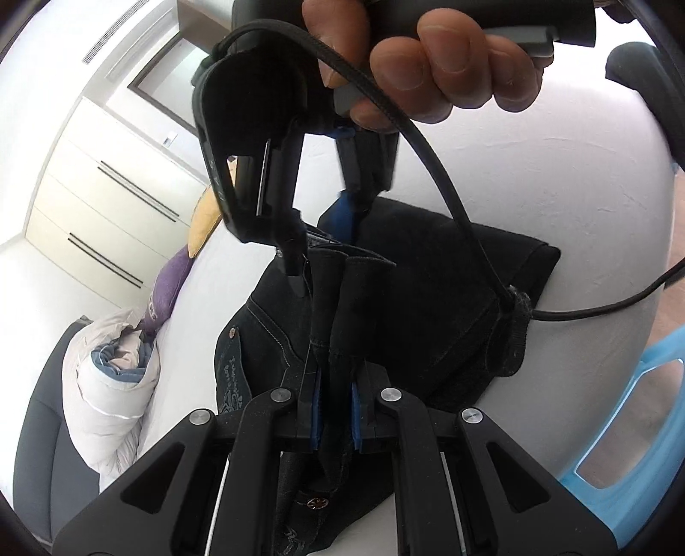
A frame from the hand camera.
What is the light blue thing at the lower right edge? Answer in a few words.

A plastic object with openings

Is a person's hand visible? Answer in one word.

Yes

How much deeper does the surface at (115, 191) sit in the image than the surface at (209, 261)? Answer in centimetres.

77 cm

Estimate the camera's range to the surface at (135, 171). Answer in centimetres.

161 cm

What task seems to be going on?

Someone seems to be folding or handling a black garment with grippers.

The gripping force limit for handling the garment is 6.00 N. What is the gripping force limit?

The gripping force limit is 6.00 N.

Is the camera closer to the white bed at (534, 170) than to the surface at (399, 192)?

yep

